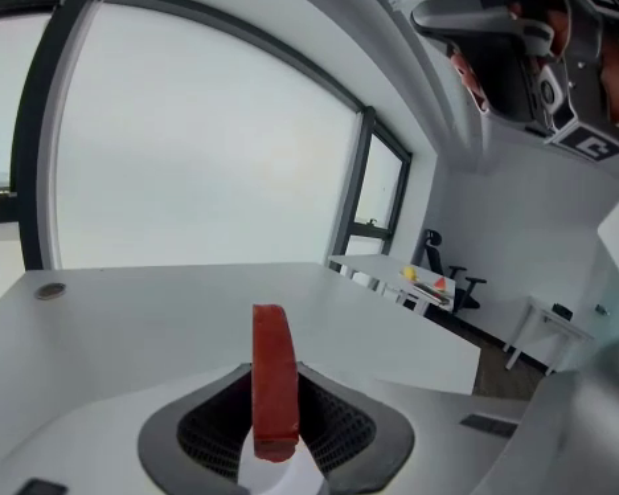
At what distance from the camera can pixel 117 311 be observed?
0.226 m

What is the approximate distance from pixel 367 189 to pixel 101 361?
172.0 cm

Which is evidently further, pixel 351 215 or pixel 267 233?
pixel 351 215

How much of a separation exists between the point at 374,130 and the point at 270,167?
94.1 cm

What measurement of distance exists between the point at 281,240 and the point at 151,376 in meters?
1.015

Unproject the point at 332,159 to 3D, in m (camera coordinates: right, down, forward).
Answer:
(0.160, -0.571, 1.275)

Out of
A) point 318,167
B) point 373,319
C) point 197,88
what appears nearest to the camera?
point 373,319

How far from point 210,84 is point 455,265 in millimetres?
2987

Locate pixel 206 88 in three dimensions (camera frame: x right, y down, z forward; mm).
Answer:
(-382, -667, 637)

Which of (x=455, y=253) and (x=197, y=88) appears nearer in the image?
(x=197, y=88)

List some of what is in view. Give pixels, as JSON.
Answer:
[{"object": "meat", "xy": [275, 371]}]

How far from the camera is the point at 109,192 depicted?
48.7cm

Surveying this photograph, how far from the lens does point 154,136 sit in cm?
55.6

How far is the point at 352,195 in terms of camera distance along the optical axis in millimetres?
1403

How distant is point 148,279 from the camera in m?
0.345

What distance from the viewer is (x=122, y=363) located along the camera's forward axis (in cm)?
15.4

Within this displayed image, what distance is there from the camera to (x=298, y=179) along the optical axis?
111.5 cm

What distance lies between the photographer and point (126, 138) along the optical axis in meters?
0.485
